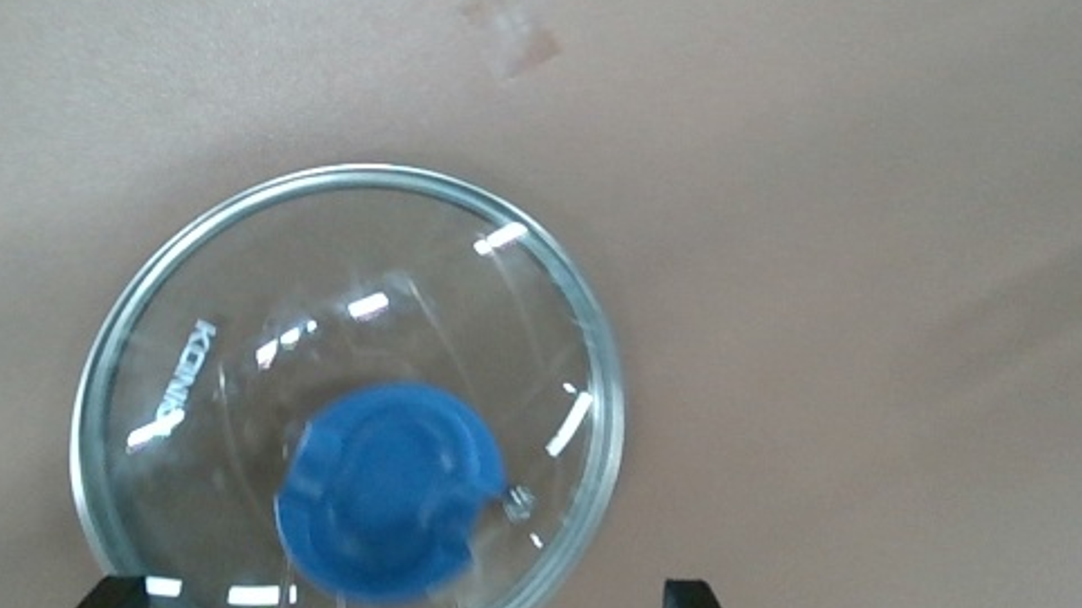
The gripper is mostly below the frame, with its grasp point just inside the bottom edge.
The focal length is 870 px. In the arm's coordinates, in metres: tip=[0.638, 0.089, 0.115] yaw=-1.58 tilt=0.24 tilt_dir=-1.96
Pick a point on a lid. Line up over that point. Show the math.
Lid: at (351, 404)
Where the gripper would land: (367, 457)
Offset right in the picture ≈ -0.004 m
Offset up in the picture ≈ 0.015 m
Picture right, in the arm's axes = (cos(yaw), sin(yaw)) = (cos(-1.58), sin(-1.58)) = (-0.009, -1.000)
Picture up, in the arm's axes = (-sin(yaw), cos(yaw)) = (1.000, -0.009)
Move = offset right × picture right + offset up × picture up = -0.004 × (-0.009, -1.000) + 0.015 × (1.000, -0.009) = (0.015, 0.004) m
Target = tip + move = (0.638, 0.089) + (0.015, 0.004) = (0.653, 0.093) m
Length of the move = √(0.015² + 0.004²) = 0.016 m
Lined up to begin with (within 0.02 m)? 0.016 < 0.02, so yes
